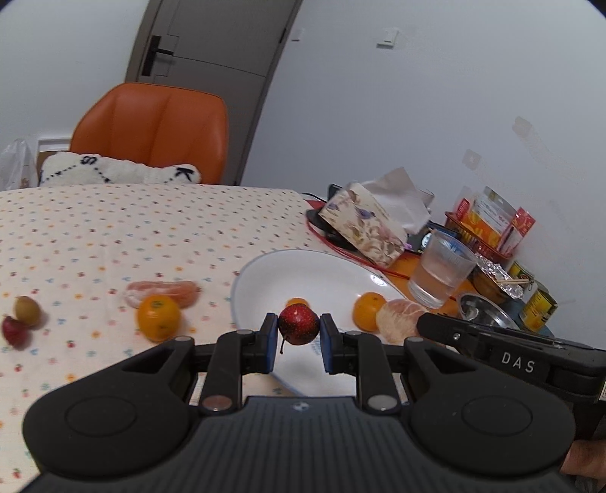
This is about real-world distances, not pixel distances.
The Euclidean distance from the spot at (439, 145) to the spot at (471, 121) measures 15 centimetres.
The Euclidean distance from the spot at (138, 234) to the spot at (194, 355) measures 28 centimetres.
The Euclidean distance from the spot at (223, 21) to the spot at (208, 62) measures 28 centimetres.
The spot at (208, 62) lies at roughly 129 centimetres from the camera.
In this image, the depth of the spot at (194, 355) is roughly 9 centimetres.
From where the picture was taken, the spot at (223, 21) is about 115 centimetres away.
